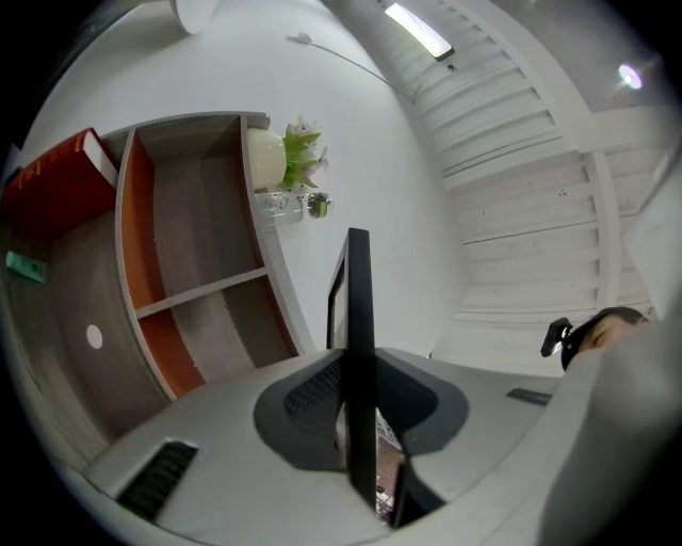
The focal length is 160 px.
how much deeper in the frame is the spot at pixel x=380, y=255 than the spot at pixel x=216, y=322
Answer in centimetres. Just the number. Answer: 30.4
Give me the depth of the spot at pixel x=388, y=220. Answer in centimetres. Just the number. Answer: 61.2
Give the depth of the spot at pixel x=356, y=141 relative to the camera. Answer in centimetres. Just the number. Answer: 54.4
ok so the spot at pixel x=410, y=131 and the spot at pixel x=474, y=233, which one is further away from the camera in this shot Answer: spot at pixel x=474, y=233
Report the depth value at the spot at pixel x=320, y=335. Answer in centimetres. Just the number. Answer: 40.5
